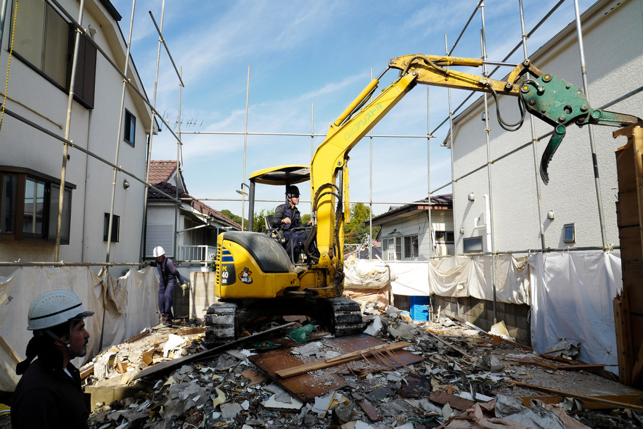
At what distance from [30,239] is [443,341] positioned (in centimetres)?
680

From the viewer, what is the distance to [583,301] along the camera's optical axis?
4988 millimetres

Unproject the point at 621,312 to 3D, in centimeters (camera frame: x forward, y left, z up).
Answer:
(405, -331, -108)

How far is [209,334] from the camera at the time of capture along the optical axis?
5332 millimetres

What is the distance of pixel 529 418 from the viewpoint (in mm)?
2803

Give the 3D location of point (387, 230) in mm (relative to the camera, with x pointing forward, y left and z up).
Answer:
(15680, -2798, -674)

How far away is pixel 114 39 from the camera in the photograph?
29.7 feet

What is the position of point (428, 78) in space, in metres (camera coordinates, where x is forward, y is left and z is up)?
(5.31, -1.55, 1.97)

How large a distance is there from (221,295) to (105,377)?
5.87 feet

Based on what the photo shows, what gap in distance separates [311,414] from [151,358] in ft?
10.3

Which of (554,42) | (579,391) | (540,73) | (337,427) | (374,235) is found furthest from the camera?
(374,235)

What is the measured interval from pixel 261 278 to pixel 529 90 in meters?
4.29

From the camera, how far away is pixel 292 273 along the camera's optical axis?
571cm

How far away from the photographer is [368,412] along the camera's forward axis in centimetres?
330

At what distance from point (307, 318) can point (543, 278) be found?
13.9 feet

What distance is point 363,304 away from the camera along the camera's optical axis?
9.55 meters

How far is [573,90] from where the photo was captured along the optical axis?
4316 millimetres

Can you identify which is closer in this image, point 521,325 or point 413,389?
point 413,389

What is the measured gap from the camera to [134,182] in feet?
34.0

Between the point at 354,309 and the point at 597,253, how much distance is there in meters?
3.34

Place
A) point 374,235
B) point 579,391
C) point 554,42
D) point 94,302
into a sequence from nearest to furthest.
1. point 579,391
2. point 94,302
3. point 554,42
4. point 374,235

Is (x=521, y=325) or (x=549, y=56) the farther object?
(x=549, y=56)

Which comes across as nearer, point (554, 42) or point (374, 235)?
point (554, 42)
